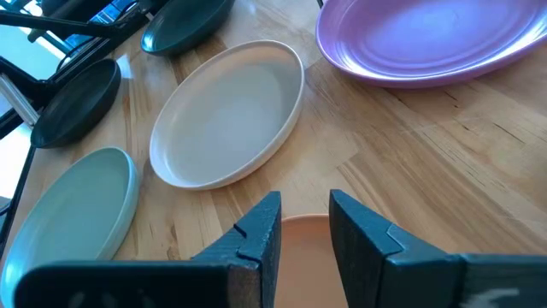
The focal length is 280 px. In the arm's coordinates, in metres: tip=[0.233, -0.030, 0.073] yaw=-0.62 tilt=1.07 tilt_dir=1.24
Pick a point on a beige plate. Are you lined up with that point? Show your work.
Beige plate: pixel (310, 289)
Spot straight below the gripper: (359, 259)
Error right in the picture ≈ -0.033 m
Error up in the picture ≈ -0.014 m
Picture right, in the arm's axes = (cos(yaw), sin(yaw)) = (cos(-0.62), sin(-0.62)) = (0.814, -0.581)
Picture up, in the arm's axes = (-sin(yaw), cos(yaw)) = (0.581, 0.814)
Move = error right * picture right + error up * picture up = -0.033 * (0.814, -0.581) + (-0.014) * (0.581, 0.814) = (-0.035, 0.008) m
Target = tip + move = (0.233, -0.030) + (-0.035, 0.008) = (0.198, -0.022) m
Length of the move = sqrt((-0.035)^2 + 0.008^2) = 0.036 m
Lined up (within 0.02 m)? 0.036 >= 0.02, so no
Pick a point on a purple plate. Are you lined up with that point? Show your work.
Purple plate: pixel (403, 43)
Spot straight below the gripper: (359, 259)
Error right in the picture ≈ 0.071 m
Error up in the picture ≈ 0.170 m
Picture right, in the arm's axes = (cos(yaw), sin(yaw)) = (cos(-0.62), sin(-0.62)) = (0.814, -0.581)
Picture up, in the arm's axes = (-sin(yaw), cos(yaw)) = (0.581, 0.814)
Move = error right * picture right + error up * picture up = 0.071 * (0.814, -0.581) + 0.170 * (0.581, 0.814) = (0.157, 0.097) m
Target = tip + move = (0.233, -0.030) + (0.157, 0.097) = (0.390, 0.067) m
Length of the move = sqrt(0.157^2 + 0.097^2) = 0.185 m
Lined up (within 0.02 m)? 0.185 >= 0.02, so no
